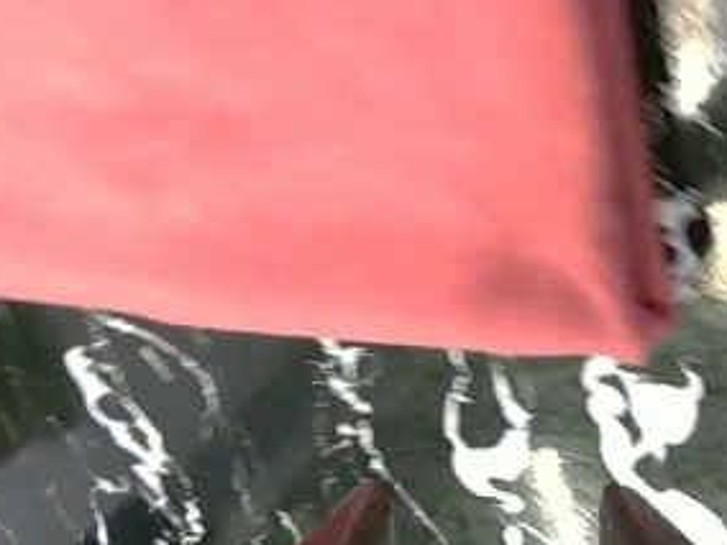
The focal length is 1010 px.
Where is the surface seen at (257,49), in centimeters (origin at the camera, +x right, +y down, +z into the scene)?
(-1.6, -3.4, 16.3)

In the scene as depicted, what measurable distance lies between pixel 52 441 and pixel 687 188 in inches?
9.59

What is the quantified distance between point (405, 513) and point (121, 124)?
112 mm

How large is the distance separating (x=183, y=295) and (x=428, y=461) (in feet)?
0.21

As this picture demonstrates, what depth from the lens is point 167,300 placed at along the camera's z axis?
0.709ft

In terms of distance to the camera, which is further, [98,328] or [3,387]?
[3,387]

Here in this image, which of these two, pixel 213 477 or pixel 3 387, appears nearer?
pixel 213 477

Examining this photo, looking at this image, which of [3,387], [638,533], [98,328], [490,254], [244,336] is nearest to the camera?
[638,533]

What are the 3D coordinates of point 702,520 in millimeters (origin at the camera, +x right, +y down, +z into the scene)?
(66, 48, 186)

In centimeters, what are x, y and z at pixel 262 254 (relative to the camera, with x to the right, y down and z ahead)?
(-1.8, -0.3, 19.1)

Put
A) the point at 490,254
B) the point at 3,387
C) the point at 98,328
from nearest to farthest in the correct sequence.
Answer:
the point at 490,254 < the point at 98,328 < the point at 3,387

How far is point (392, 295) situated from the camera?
0.18 m

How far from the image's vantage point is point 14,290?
0.25 meters

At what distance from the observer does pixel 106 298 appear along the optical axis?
0.752 feet

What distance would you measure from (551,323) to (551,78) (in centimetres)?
4.4

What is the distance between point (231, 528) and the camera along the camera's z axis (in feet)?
0.97

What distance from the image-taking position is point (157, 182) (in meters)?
0.20

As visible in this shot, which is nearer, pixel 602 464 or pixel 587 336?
pixel 587 336

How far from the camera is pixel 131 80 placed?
0.18m

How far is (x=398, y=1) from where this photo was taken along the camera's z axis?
0.14 meters

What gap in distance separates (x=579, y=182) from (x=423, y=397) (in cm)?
8.4

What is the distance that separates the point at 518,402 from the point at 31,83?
0.11m

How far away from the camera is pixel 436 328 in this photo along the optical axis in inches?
7.00
